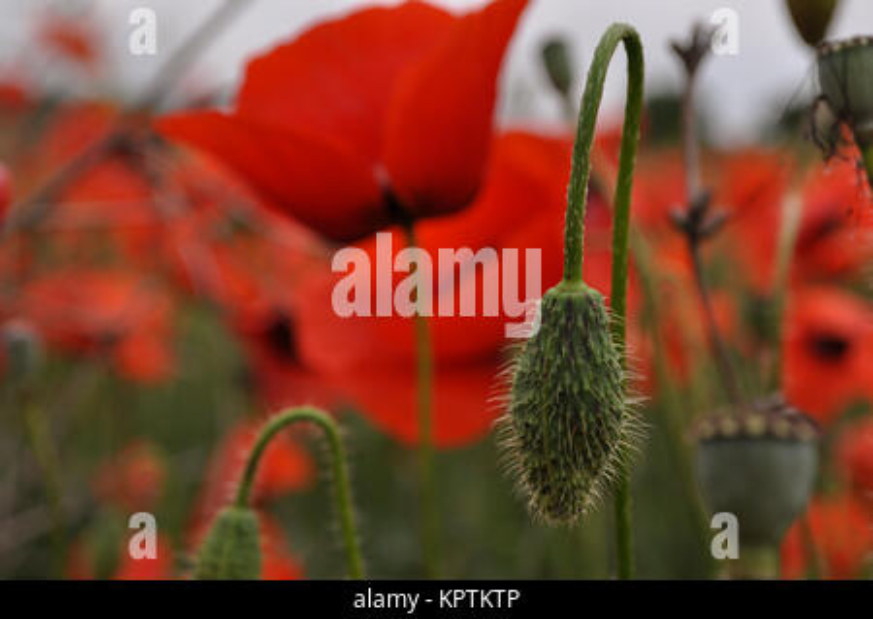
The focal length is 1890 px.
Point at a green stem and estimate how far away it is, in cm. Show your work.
Location: (619, 218)
Endpoints: (608, 32), (619, 575)
Size in pixels = √((619 - 608)² + (575 - 32)²) = 543 px
True size ≈ 5.4 cm
Distance from the camera = focal length × true size / size in pixels = 1890 × 5.4 / 543 = 18.8 cm
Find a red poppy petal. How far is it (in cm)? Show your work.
Location: (290, 171)
Endpoints: (163, 119), (387, 216)
Size in pixels = √((387 - 163)² + (216 - 119)²) = 244 px
True size ≈ 3.2 cm
Distance from the camera = focal length × true size / size in pixels = 1890 × 3.2 / 244 = 24.8 cm
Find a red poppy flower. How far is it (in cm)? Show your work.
Location: (456, 338)
Endpoints: (359, 408), (569, 144)
Size in pixels = √((569 - 359)² + (408 - 144)²) = 337 px
True size ≈ 4.9 cm
Distance from the camera = focal length × true size / size in pixels = 1890 × 4.9 / 337 = 27.5 cm
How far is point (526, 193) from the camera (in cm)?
26.8
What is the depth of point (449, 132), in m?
0.246
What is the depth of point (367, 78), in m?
0.264
